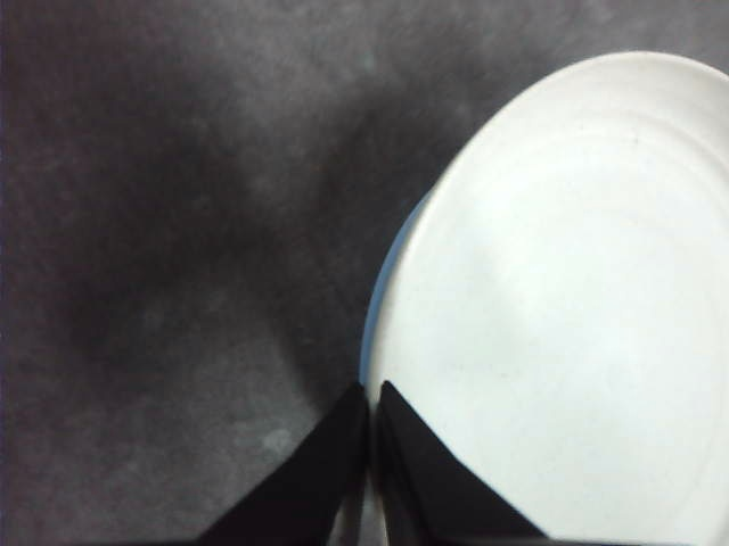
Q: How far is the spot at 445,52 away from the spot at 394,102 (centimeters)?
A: Around 3.7 cm.
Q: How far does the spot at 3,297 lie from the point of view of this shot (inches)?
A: Around 6.2 in.
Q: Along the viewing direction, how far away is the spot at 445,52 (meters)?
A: Around 0.227 m.
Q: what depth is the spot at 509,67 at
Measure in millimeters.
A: Around 239 mm.
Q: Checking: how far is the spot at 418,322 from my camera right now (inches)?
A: Around 5.8 in.
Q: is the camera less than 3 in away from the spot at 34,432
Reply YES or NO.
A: NO.
